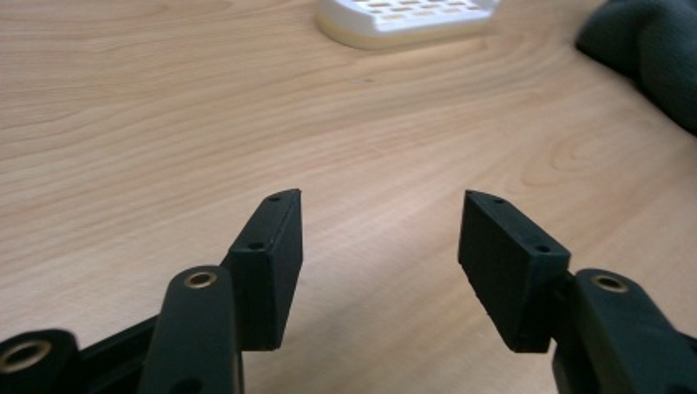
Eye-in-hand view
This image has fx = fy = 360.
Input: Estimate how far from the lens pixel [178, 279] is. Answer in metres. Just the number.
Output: 0.066
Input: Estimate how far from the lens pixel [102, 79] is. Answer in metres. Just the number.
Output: 0.183
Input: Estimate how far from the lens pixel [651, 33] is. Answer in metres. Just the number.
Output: 0.273
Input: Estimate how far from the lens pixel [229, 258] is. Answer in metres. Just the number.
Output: 0.071
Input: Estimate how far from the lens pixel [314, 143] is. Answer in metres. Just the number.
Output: 0.184
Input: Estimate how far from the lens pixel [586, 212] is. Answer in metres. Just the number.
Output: 0.190
